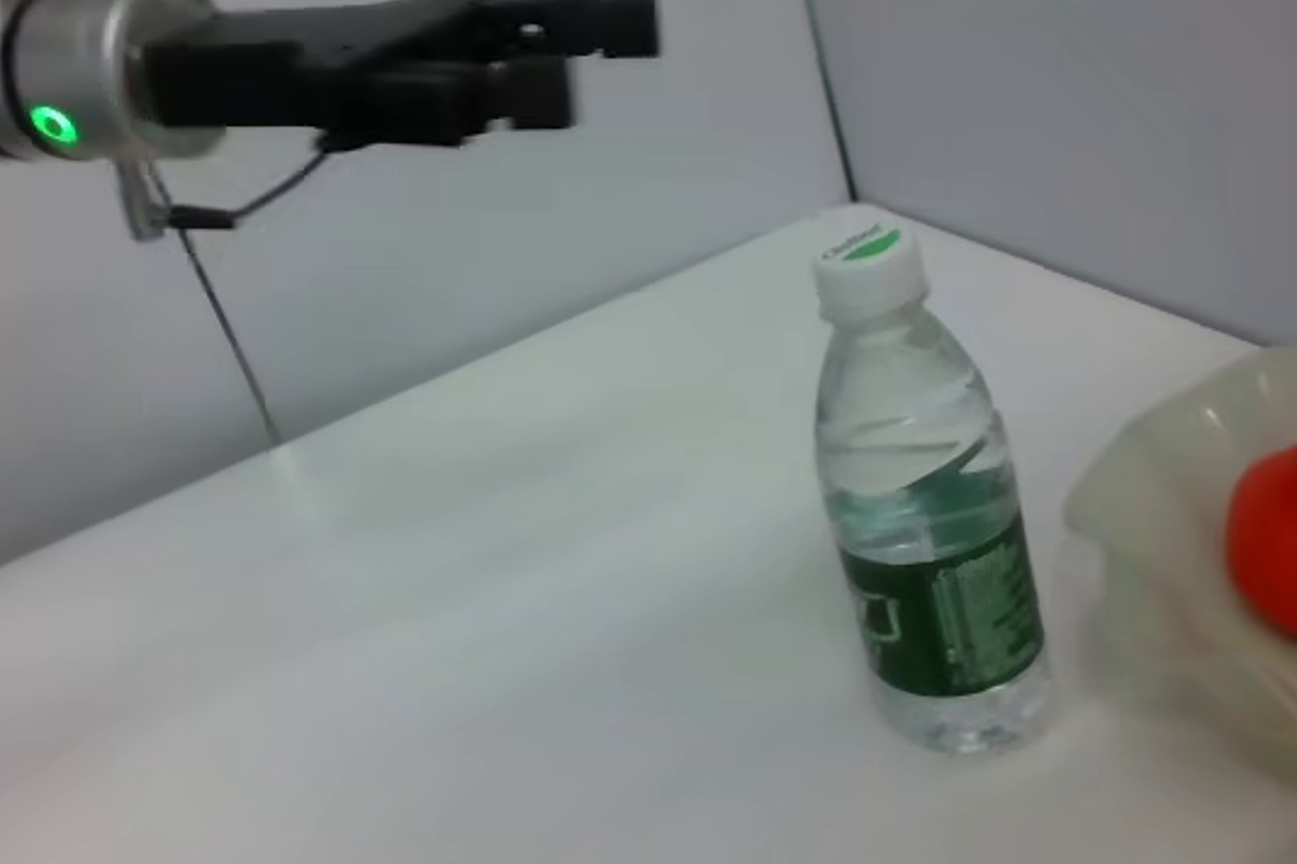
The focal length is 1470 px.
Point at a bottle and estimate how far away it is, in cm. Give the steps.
Location: (913, 468)
Edges: (825, 503), (1009, 457)
Size in the image = sqrt((1009 - 825)**2 + (503 - 457)**2) = 190 px
True size ~ 5.7 cm
Depth = focal length * true size / size in the image = 1470 * 5.7 / 190 = 44.1 cm
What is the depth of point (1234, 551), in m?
0.496
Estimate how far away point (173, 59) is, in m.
0.469
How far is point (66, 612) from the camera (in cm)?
76.7
